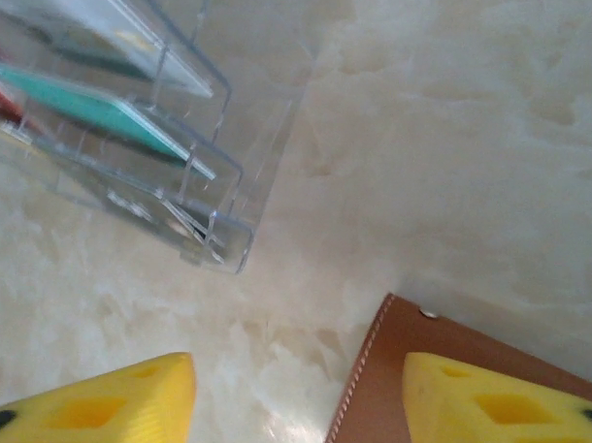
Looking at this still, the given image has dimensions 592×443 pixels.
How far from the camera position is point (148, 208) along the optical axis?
15.7 cm

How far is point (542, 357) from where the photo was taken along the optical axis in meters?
0.12

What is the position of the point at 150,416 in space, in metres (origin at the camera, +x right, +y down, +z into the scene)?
(-0.026, 0.035, 0.068)

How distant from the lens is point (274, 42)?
0.577 ft

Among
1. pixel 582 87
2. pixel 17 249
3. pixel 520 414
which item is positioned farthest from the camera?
pixel 17 249

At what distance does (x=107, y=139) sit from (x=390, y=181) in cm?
13.2

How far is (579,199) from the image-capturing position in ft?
0.40

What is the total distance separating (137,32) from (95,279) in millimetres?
157

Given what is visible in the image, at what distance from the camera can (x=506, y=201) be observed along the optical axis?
132 mm

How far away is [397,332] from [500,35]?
0.367 feet

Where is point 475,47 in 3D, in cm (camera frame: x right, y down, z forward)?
(6.6, -6.4, 14.0)

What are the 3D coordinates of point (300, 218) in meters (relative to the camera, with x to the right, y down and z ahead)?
(0.002, -0.001, 0.165)

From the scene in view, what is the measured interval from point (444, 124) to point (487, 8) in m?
0.04

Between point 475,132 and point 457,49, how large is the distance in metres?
0.03

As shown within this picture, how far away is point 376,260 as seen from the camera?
15.0 centimetres

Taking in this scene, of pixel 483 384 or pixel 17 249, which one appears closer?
pixel 483 384

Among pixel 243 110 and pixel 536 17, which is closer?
pixel 536 17

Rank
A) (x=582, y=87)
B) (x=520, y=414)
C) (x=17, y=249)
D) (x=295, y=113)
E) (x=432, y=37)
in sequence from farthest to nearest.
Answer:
(x=17, y=249), (x=295, y=113), (x=432, y=37), (x=582, y=87), (x=520, y=414)

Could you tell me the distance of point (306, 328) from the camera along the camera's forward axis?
16.0cm

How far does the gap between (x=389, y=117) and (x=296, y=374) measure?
0.370 ft

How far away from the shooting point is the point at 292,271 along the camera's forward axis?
0.17 metres

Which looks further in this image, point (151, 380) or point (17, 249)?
point (17, 249)

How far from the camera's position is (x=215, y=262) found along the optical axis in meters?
0.18
